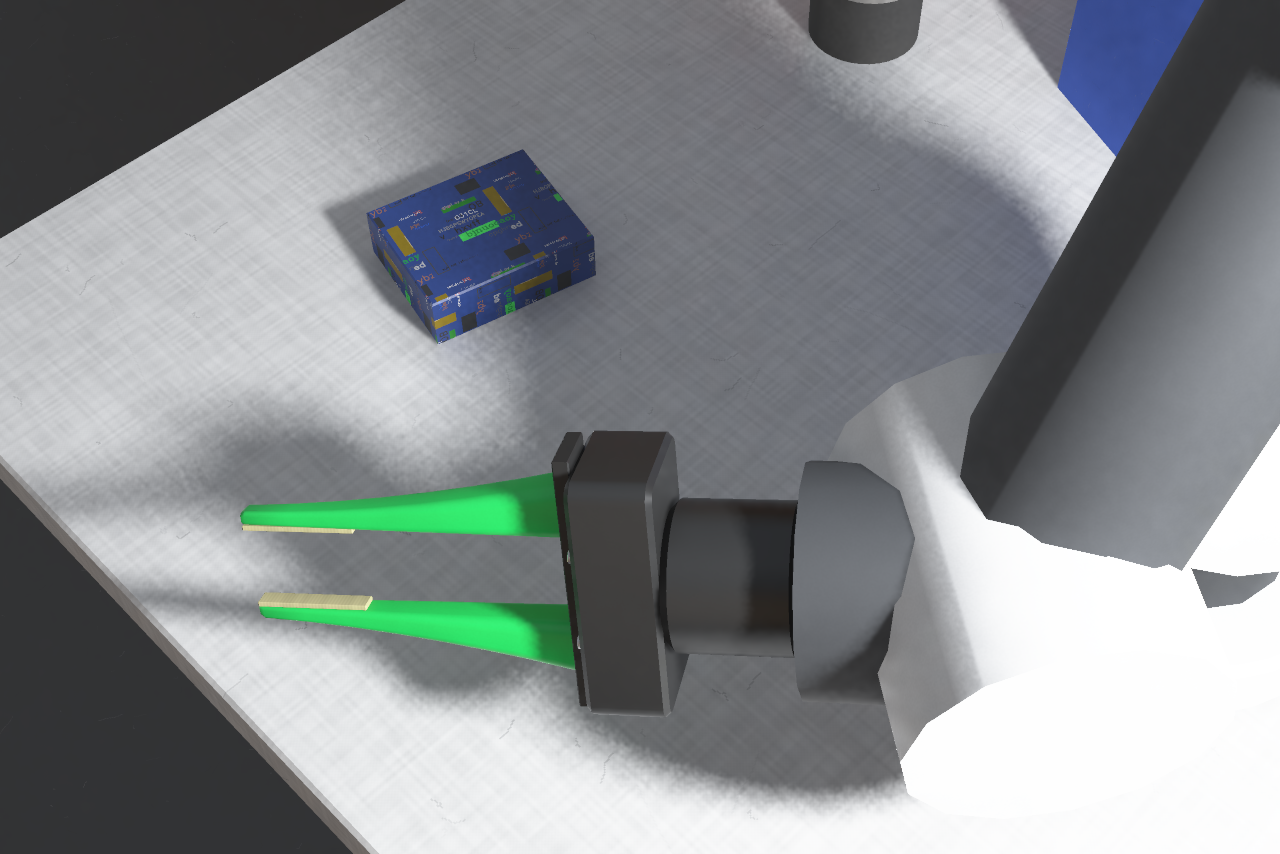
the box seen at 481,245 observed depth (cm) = 80.2
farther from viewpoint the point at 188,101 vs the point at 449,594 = point at 188,101
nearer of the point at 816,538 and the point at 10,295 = point at 816,538
